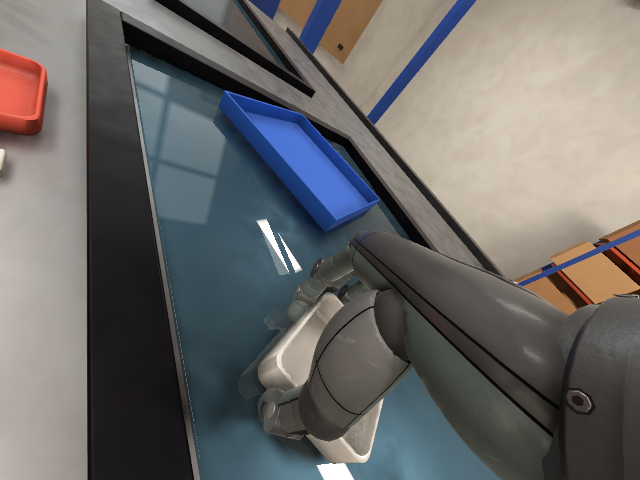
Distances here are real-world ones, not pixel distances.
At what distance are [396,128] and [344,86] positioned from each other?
5.416 ft

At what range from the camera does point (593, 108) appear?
342.0 cm

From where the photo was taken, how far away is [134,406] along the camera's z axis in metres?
0.11

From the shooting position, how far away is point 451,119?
4.75 metres

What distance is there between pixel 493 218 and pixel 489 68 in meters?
2.87

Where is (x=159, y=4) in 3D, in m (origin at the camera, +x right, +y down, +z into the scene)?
(-0.365, -0.536, 0.513)

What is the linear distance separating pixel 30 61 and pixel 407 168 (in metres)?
1.13

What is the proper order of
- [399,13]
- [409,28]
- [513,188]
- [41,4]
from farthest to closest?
1. [409,28]
2. [399,13]
3. [513,188]
4. [41,4]

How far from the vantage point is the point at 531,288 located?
291.7 cm

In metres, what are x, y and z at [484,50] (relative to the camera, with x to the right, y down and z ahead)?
(3.180, -3.663, 4.354)

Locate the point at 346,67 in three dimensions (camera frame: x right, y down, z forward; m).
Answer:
(0.612, -3.981, 5.198)

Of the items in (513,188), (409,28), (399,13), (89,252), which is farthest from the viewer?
(409,28)

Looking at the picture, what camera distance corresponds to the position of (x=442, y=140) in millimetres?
4872

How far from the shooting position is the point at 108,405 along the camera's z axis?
4.05 inches

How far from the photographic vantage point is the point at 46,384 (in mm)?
113

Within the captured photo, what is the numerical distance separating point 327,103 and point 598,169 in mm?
4820

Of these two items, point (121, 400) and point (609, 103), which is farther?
point (609, 103)

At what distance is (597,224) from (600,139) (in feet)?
4.17

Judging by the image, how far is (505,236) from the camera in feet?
13.59

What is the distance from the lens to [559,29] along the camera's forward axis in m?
3.66

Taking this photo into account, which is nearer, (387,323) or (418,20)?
(387,323)

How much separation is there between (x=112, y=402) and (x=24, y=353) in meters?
0.06

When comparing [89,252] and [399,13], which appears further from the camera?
[399,13]
